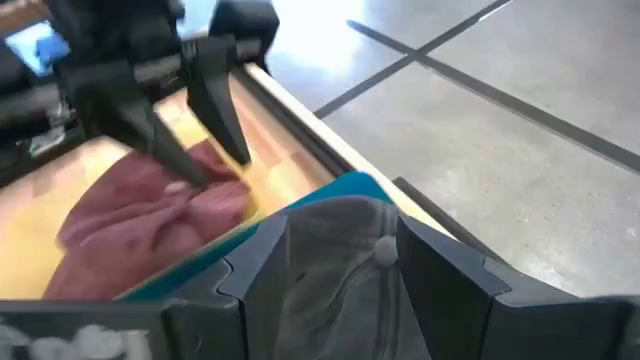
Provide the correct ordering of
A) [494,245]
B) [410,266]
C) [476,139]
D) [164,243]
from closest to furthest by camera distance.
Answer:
[410,266], [164,243], [494,245], [476,139]

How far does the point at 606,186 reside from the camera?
108.9cm

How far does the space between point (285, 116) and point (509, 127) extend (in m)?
1.201

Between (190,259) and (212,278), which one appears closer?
(212,278)

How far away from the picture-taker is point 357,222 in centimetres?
21.2

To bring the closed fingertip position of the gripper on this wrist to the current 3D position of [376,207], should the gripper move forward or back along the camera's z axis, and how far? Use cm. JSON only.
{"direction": "forward", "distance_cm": 10.2}

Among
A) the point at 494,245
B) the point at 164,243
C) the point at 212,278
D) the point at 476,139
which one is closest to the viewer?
the point at 212,278

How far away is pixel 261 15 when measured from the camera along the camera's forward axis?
0.729 ft

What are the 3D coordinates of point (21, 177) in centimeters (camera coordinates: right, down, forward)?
(-49.3, -0.6, 53.3)

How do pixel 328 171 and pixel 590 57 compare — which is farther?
pixel 590 57

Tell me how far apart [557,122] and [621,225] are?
482mm

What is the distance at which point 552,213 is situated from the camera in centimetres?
106.7

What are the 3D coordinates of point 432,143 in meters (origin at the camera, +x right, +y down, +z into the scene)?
(0.476, -0.159, 1.363)

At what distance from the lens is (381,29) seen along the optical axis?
6.584 ft

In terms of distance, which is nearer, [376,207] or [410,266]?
[410,266]

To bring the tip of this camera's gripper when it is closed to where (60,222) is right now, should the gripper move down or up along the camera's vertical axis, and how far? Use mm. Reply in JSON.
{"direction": "down", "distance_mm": 39}

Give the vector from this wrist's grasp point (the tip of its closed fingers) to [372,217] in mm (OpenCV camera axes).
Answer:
(24, 5, 101)

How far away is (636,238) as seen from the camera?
97.1 centimetres

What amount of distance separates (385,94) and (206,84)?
1534 mm

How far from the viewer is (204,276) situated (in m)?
0.066

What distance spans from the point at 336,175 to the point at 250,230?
0.123 m

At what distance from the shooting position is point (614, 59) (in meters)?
1.442

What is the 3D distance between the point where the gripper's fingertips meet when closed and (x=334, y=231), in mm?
106

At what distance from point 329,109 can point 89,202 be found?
4.700ft

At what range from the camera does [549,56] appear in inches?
61.10

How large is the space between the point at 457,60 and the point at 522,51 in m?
0.308

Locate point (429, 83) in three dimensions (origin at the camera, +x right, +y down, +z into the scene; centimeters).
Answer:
(54.6, -48.4, 160.4)
